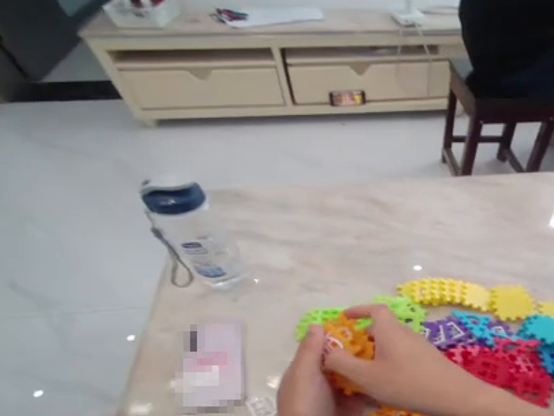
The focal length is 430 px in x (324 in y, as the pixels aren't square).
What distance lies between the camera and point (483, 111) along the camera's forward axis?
1154mm

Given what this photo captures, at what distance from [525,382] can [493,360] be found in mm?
50

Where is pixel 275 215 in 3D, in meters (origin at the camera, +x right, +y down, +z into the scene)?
(0.001, 0.020, 0.817)

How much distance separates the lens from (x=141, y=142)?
2167mm

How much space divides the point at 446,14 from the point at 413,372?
6.251 ft

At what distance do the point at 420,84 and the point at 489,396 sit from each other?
1961 millimetres

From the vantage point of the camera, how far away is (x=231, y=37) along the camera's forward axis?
1.785 meters

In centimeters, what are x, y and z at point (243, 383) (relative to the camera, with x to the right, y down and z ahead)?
(-4.6, 28.2, 52.0)

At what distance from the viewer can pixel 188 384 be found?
0.536m

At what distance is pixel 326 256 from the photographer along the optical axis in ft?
2.272

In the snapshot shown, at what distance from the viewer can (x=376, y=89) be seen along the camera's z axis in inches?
77.18

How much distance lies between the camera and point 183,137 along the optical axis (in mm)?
2166

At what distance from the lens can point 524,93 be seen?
42.14 inches

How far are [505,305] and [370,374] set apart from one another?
351 millimetres

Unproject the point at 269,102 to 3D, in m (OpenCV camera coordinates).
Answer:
(0.001, -0.542, 1.983)

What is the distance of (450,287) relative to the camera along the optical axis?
22.40 inches
